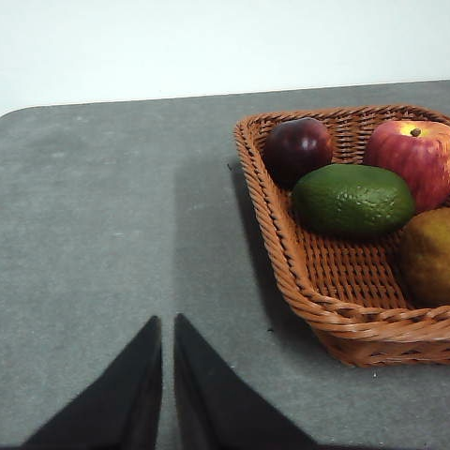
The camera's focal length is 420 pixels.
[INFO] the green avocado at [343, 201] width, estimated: 5 centimetres
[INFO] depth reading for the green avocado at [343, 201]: 30 centimetres
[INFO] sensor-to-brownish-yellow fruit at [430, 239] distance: 25 centimetres
